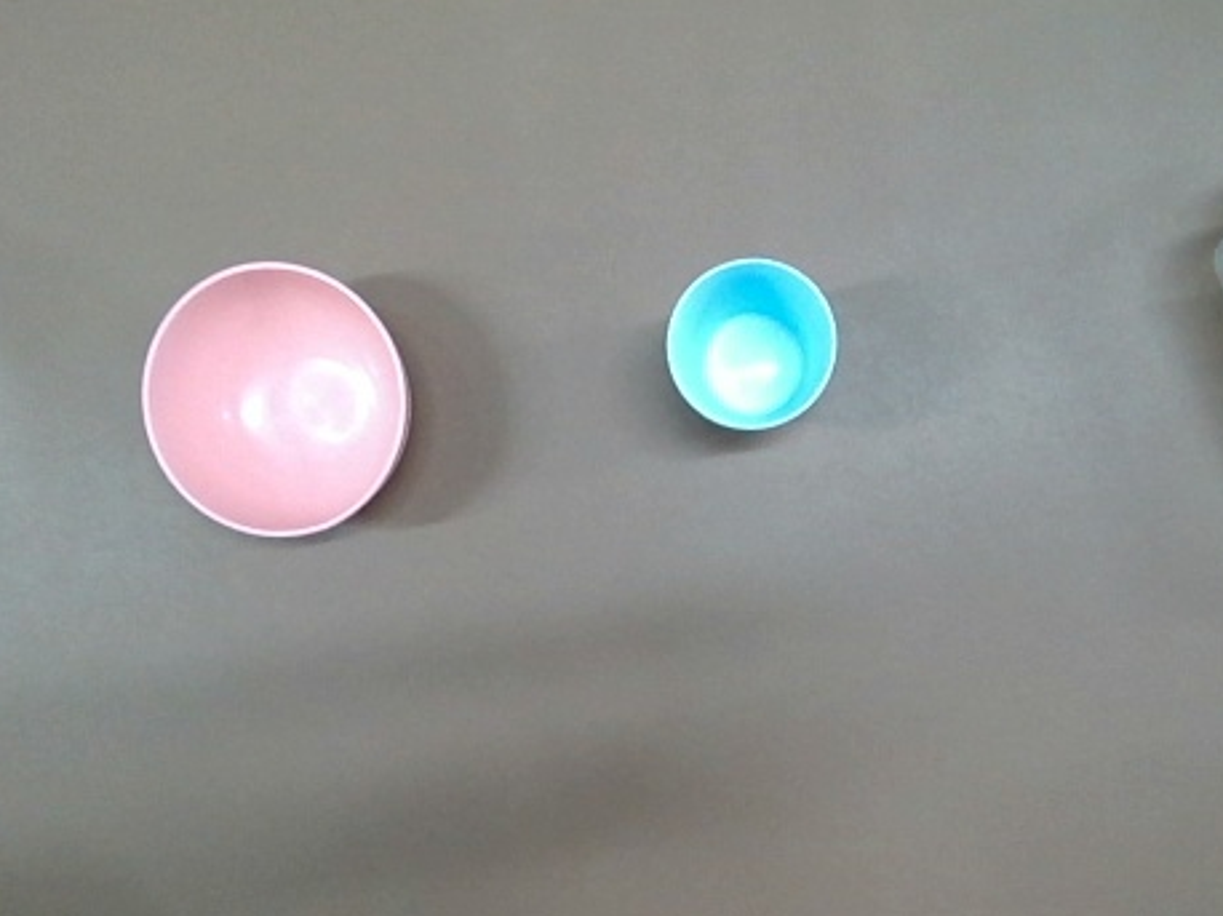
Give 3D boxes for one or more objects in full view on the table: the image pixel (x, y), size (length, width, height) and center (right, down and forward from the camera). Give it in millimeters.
1. light blue cup: [751, 345]; [80, 80, 33]; [72, -56, 535] mm
2. pink bowl: [276, 399]; [130, 126, 50]; [-167, -27, 563] mm

